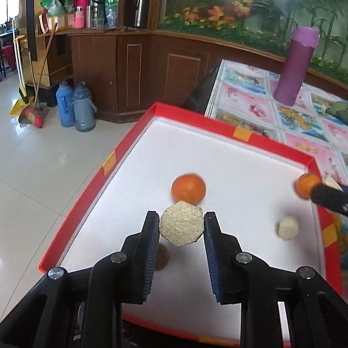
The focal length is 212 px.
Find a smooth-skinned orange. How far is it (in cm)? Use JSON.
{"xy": [188, 189], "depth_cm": 19.3}
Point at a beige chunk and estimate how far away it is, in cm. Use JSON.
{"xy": [181, 227], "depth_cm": 11.7}
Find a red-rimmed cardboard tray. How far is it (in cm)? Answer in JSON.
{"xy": [264, 141], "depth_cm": 29.7}
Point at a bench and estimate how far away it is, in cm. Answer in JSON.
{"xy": [337, 135], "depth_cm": 43.3}
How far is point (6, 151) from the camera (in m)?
1.270
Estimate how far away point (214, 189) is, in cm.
23.8
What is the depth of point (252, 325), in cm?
4.2
